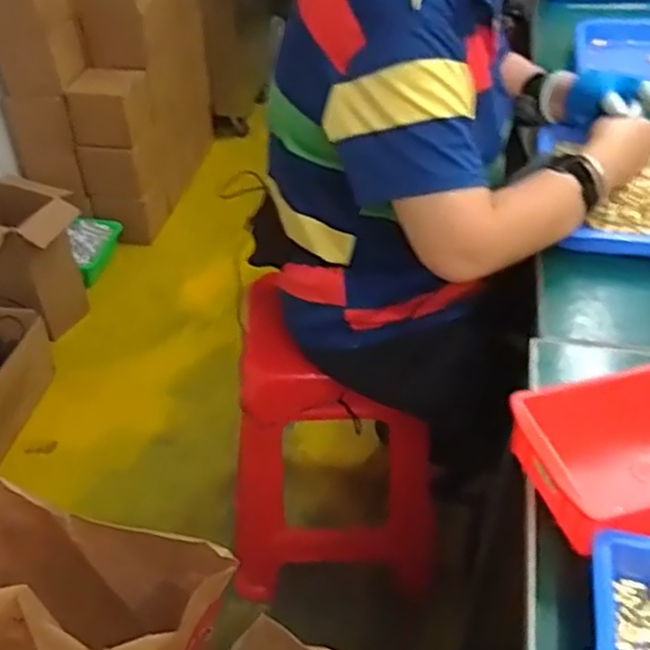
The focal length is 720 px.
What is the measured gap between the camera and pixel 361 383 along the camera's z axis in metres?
1.11

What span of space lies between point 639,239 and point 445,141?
25.7 cm

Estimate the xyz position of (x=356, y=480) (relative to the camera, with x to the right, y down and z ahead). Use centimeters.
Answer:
(7.0, 35.7, 162.0)

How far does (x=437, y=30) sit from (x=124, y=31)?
1.79 meters

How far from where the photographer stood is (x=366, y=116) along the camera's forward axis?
0.81 m

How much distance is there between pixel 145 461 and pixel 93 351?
46.5cm

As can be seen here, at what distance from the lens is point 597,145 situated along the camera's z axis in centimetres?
89.6

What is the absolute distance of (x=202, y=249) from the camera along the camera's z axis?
241.2 centimetres

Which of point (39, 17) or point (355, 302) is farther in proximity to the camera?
point (39, 17)

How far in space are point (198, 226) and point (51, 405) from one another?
35.12 inches

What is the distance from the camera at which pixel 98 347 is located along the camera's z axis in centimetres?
208.4

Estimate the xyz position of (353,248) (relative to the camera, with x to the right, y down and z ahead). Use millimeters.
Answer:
(33, -94, 960)

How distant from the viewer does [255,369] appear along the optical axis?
1135mm

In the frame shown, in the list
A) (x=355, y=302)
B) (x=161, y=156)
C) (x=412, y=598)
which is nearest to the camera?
(x=355, y=302)

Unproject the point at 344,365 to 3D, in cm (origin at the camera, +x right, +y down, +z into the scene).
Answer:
(2.7, 6.4, 109.5)

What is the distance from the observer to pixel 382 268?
96.1cm

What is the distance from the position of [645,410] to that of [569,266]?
11.90 inches

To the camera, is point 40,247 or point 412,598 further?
point 40,247

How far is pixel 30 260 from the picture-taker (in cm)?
180.1

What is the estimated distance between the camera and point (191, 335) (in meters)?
2.14

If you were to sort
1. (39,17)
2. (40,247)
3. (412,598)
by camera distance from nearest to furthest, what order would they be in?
(412,598)
(40,247)
(39,17)

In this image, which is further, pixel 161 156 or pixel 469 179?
pixel 161 156

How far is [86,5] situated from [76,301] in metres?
0.85
